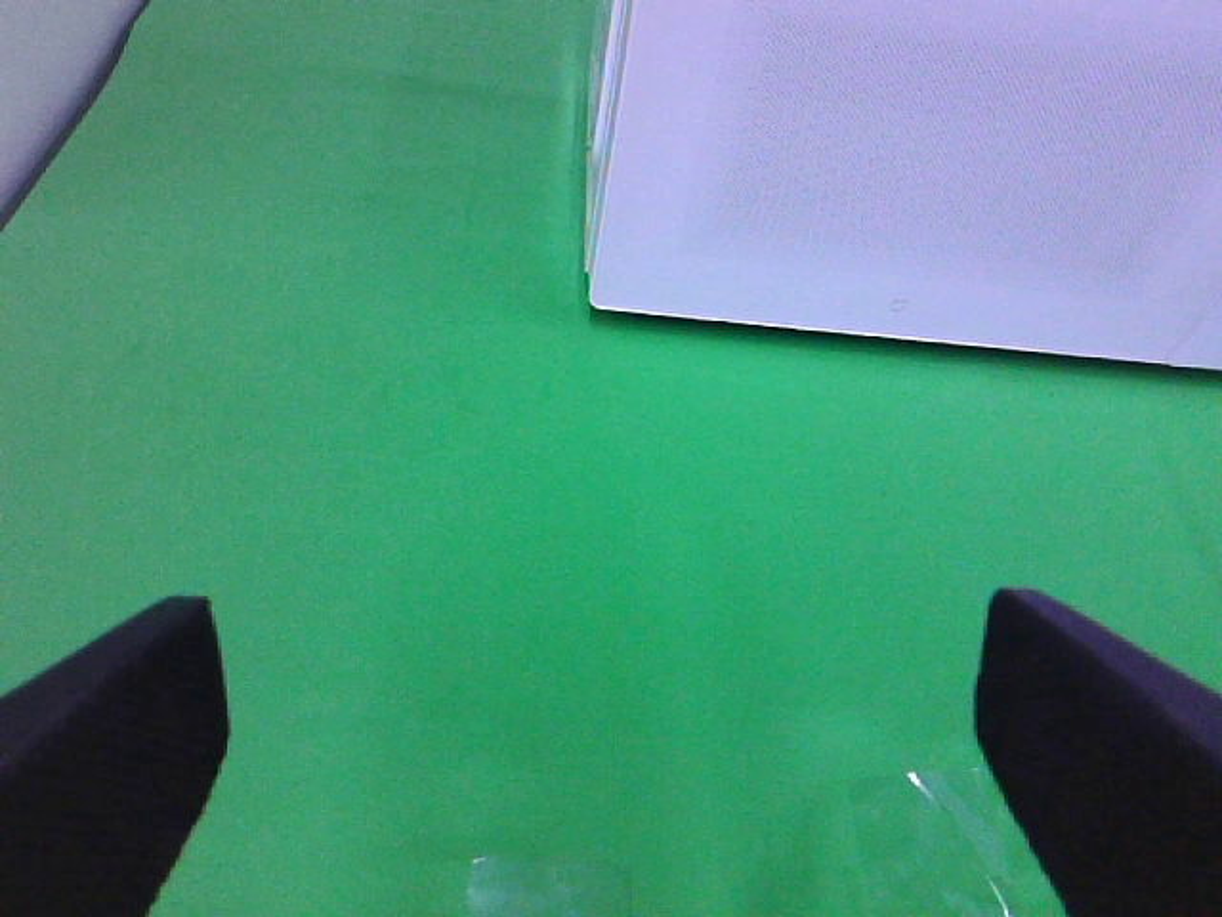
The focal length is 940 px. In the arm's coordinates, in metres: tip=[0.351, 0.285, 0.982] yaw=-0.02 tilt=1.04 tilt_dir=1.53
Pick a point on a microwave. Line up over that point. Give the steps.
Microwave: pixel (919, 172)
Spot straight below the gripper: below the image
Offset right in the image ~ 0.162 m
Offset up in the image ~ 0.332 m
Image right, in the arm's axes = (cos(yaw), sin(yaw)) = (cos(-0.02), sin(-0.02)) = (1.000, -0.020)
Image up, in the arm's axes = (-sin(yaw), cos(yaw)) = (0.020, 1.000)
Move = offset right * image right + offset up * image up = 0.162 * (1.000, -0.020) + 0.332 * (0.020, 1.000) = (0.169, 0.329) m
New position = tip + move = (0.351, 0.285) + (0.169, 0.329) = (0.520, 0.614) m
Distance to move = sqrt(0.169**2 + 0.329**2) = 0.370 m
Lined up to begin with (within 0.02 m)? 0.370 >= 0.02, so no
